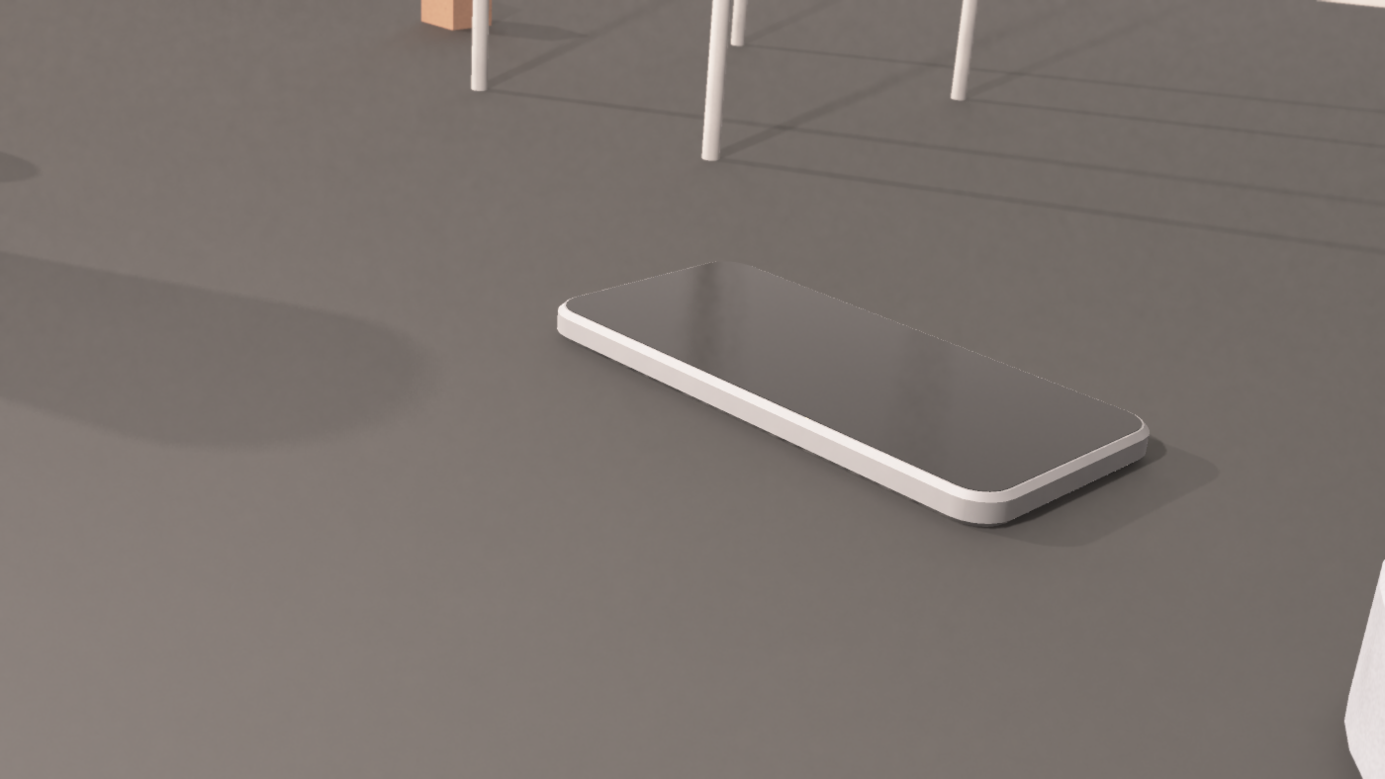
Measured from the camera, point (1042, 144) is 67 centimeters away.
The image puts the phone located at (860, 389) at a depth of 41 centimeters.
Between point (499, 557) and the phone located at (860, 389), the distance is 11 centimeters.
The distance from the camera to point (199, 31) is 76 centimeters.
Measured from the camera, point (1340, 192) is 64 centimeters away.
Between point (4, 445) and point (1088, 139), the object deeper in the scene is point (1088, 139).
